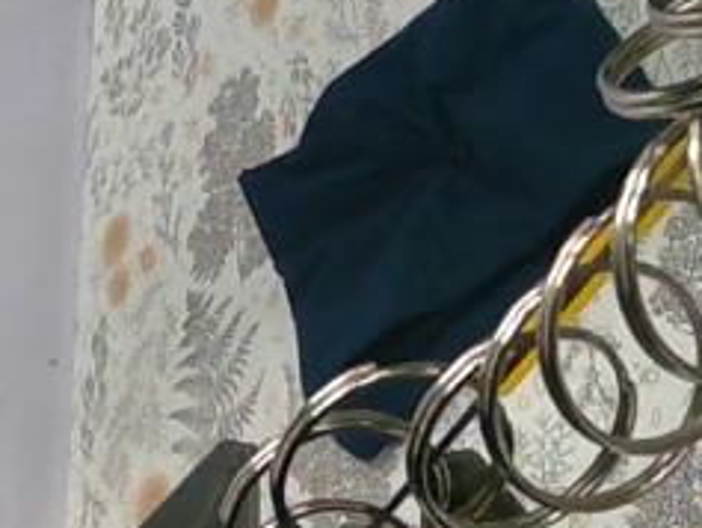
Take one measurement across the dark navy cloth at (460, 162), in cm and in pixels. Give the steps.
Real span ≈ 21.1 cm
Edge pixels: (293, 312), (611, 28)
Span in the image = sqrt((611 - 293)^2 + (312 - 28)^2) = 426 px
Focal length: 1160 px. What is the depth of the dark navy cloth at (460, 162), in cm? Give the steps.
Depth = focal length * real span / span in the image = 1160 * 21.1 / 426 = 57.5 cm
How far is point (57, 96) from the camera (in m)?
0.946
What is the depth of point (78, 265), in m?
0.873
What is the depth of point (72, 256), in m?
0.896
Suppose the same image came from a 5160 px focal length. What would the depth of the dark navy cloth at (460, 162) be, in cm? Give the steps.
Depth = focal length * real span / span in the image = 5160 * 21.1 / 426 = 255.6 cm
